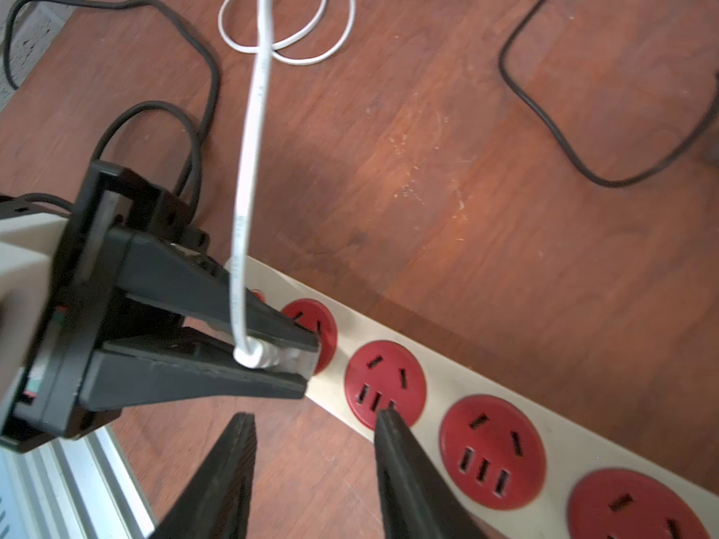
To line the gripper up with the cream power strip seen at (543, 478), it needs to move 3.0 in to the right.
